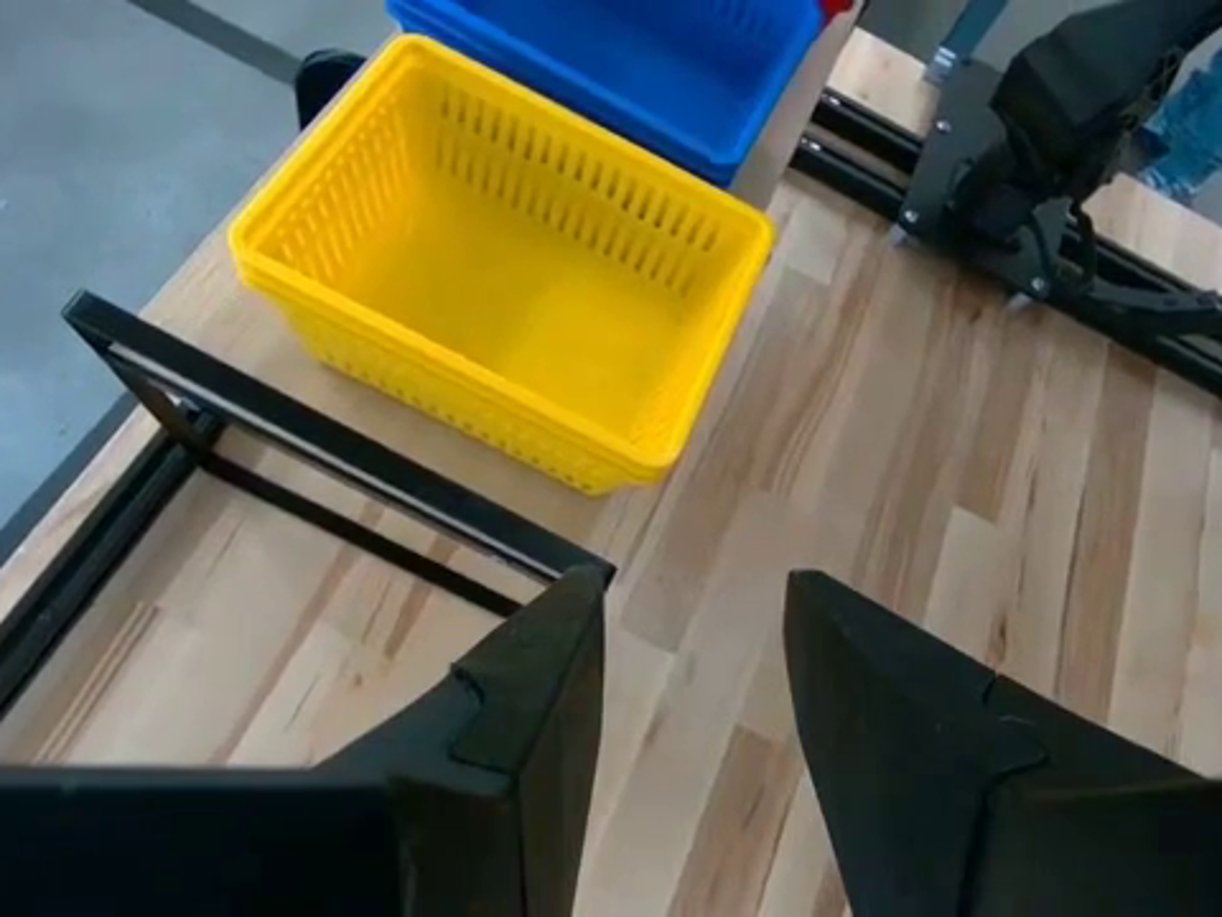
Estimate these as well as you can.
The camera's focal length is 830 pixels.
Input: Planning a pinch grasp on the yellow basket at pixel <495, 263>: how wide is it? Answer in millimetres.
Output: 158 mm
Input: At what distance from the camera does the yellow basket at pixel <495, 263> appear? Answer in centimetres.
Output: 34.4 cm
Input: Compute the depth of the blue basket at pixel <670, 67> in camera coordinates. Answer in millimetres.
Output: 402 mm
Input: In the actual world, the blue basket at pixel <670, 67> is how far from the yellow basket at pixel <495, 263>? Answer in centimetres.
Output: 14.6 cm
